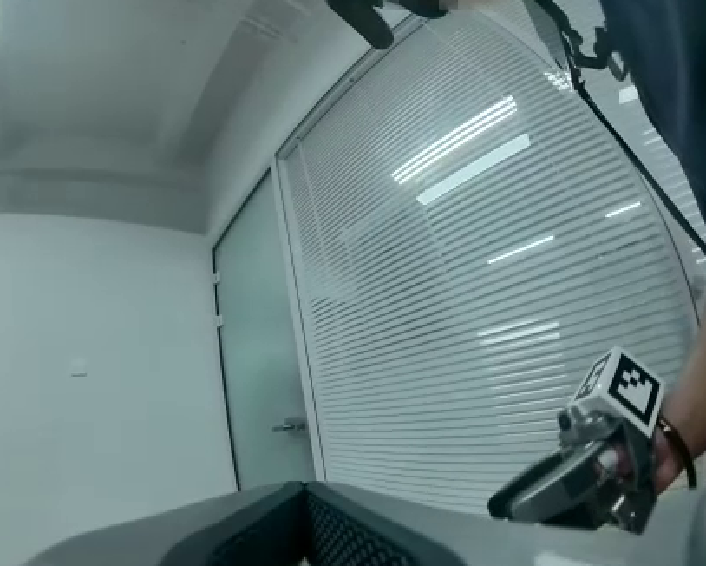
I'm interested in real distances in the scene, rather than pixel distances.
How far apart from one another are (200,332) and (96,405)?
2.628ft

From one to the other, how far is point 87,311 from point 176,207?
1153mm

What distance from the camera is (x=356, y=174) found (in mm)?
964

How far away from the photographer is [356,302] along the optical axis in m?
0.882

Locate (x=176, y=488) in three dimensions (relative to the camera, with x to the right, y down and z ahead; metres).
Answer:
(-0.988, 1.166, 0.975)

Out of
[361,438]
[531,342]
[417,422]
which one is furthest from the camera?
[361,438]

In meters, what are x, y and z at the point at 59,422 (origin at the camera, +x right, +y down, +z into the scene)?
(-1.499, 0.650, 0.690)

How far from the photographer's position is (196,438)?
3.964 feet

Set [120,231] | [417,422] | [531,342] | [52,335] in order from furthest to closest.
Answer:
[120,231], [52,335], [417,422], [531,342]

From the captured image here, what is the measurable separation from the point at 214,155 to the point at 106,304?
5.108 feet

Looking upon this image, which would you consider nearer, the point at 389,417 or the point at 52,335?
the point at 389,417

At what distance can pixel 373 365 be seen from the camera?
2.606 feet

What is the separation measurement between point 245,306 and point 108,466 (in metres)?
1.225

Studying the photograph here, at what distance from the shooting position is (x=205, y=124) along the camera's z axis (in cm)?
194.5

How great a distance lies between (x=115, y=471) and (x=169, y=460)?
0.322 metres

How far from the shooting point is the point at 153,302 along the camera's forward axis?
4.511 ft

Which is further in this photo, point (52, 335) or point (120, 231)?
point (120, 231)

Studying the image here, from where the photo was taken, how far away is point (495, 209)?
64.1 centimetres

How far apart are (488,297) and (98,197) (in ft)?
8.100

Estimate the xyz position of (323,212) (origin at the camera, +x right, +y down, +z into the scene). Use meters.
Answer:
(-0.110, -0.281, 1.052)

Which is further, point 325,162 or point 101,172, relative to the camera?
point 101,172

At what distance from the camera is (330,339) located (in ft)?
3.026

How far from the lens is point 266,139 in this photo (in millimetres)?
1424
